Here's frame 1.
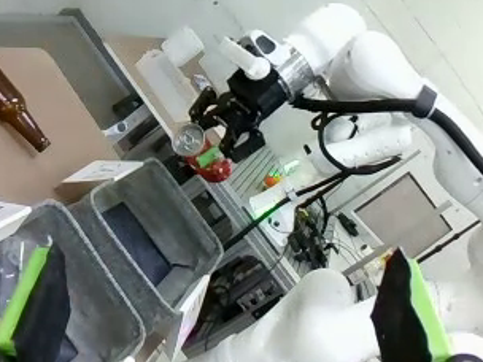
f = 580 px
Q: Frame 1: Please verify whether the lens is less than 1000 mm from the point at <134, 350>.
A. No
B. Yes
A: B
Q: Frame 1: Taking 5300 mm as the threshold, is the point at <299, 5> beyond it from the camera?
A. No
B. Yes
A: A
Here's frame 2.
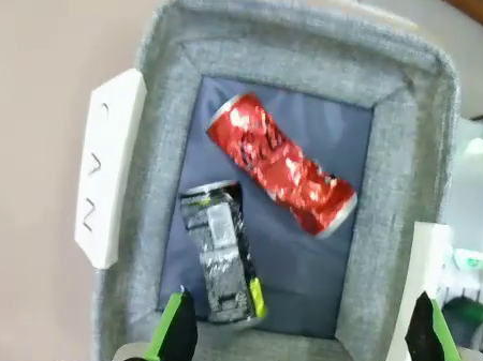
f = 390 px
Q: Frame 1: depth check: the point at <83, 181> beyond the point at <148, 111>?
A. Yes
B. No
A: B
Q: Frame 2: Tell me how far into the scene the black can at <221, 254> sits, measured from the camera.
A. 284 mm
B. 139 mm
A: A
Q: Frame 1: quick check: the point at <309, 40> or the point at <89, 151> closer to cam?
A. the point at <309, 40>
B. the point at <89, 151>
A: A
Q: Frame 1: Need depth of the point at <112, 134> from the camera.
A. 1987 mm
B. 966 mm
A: A
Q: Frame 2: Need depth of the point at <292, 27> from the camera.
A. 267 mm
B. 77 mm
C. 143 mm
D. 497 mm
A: A
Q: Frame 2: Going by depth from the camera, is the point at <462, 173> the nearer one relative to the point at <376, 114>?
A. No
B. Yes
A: A
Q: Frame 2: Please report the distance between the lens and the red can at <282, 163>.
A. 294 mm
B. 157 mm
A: A
